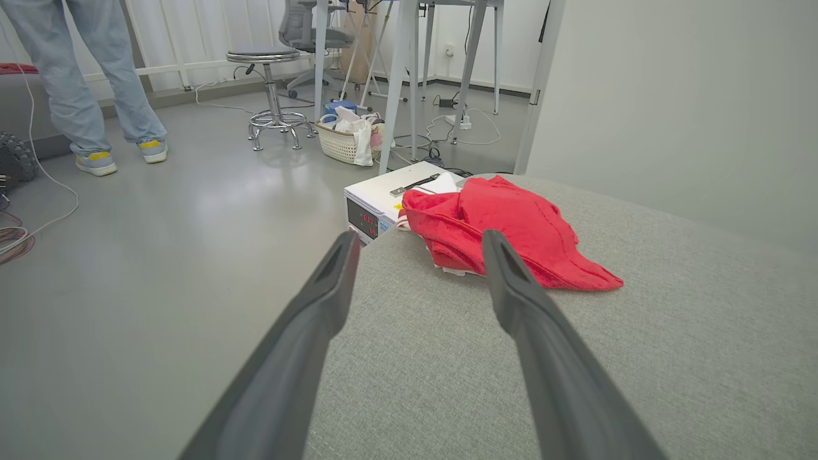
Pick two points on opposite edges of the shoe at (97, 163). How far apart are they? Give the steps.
Actual span: about 15.5 cm
Opposite edges: (77, 166), (114, 162)
Span in the image = sqrt((114 - 77)^2 + (166 - 162)^2) = 37 px
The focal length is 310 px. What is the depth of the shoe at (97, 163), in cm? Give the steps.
Depth = focal length * actual span / span in the image = 310 * 15.5 / 37 = 129.9 cm
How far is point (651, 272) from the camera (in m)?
0.316
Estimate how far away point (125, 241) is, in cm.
93.7
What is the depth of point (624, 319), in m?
0.267
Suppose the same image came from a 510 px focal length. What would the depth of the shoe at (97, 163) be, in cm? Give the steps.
Depth = focal length * actual span / span in the image = 510 * 15.5 / 37 = 213.6 cm
